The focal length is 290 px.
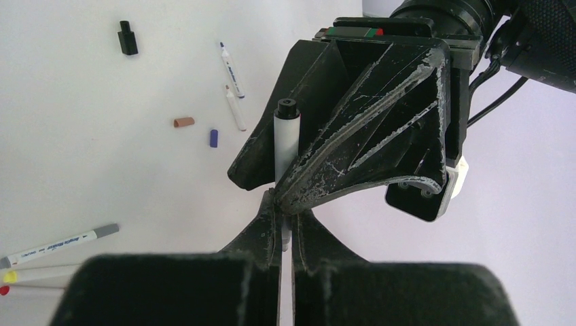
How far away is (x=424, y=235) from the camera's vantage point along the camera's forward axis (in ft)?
2.201

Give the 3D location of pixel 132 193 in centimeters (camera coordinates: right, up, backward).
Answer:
(-22.4, -4.3, -41.2)

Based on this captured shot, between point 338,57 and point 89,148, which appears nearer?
point 338,57

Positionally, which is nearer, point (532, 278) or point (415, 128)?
point (415, 128)

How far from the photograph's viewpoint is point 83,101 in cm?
31.0

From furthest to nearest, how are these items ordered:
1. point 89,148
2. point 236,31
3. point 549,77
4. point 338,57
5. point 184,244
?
point 184,244
point 236,31
point 89,148
point 549,77
point 338,57

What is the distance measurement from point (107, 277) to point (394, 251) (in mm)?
720

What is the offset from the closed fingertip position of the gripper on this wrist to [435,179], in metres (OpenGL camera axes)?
(0.084, 0.007, -0.017)

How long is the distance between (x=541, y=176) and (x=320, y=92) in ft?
2.464

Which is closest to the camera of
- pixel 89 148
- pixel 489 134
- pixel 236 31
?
pixel 89 148

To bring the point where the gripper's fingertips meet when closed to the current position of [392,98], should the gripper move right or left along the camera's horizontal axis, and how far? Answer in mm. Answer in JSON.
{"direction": "right", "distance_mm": 39}

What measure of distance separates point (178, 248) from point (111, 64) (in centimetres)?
36.6

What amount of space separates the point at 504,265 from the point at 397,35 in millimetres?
705

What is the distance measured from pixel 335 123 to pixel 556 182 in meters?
0.775

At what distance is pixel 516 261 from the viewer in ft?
2.046

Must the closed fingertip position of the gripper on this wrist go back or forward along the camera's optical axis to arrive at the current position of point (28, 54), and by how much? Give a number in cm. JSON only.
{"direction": "forward", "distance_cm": 10.7}

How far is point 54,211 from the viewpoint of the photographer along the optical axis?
1.083ft

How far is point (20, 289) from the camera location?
0.333 meters

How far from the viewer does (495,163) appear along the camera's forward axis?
677 millimetres

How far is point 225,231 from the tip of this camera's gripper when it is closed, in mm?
579

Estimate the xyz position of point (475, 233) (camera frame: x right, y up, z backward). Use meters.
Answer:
(0.416, -0.159, -0.652)

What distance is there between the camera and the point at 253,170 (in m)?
0.121

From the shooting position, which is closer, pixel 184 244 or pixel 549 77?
pixel 549 77

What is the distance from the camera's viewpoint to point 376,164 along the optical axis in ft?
0.461

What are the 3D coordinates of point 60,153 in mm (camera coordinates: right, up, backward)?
(-247, 11, -311)

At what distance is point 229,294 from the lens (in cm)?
3.2

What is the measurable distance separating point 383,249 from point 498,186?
0.300 meters
